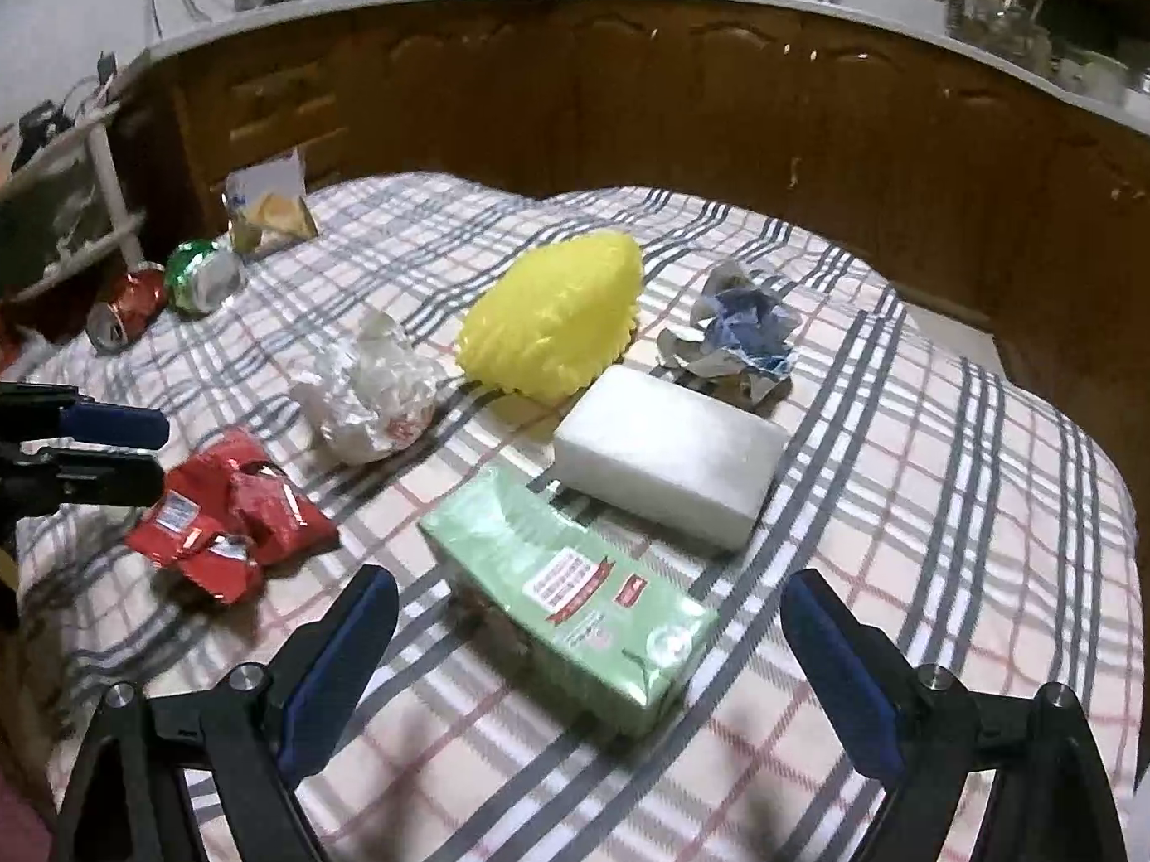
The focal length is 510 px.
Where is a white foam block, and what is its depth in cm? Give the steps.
Location: (691, 463)
Endpoints: (568, 414), (767, 492)
Size in pixels = sqrt((767 - 568)**2 + (492 - 414)**2) = 214 px
True size ~ 7.8 cm
Distance from the camera = focal length * true size / size in pixels = 510 * 7.8 / 214 = 18.6 cm
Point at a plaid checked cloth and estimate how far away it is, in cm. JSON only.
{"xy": [958, 512], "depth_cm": 18.5}
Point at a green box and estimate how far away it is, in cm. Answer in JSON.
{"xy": [604, 628], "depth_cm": 11.9}
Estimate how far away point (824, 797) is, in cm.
11.5
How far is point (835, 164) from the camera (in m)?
1.072
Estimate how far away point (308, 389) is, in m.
0.192
